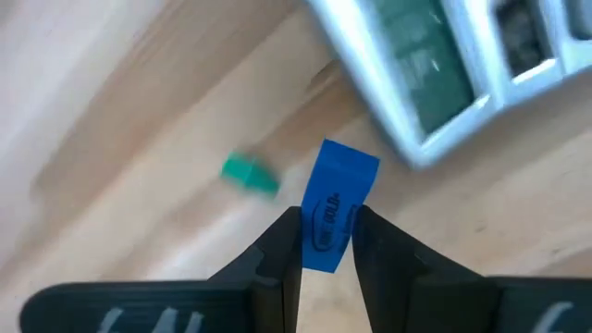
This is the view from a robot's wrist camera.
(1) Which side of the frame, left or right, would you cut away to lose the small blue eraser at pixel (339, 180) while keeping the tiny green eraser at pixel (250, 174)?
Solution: right
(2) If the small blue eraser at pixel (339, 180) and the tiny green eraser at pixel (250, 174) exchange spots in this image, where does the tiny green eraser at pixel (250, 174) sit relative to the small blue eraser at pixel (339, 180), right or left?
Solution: right
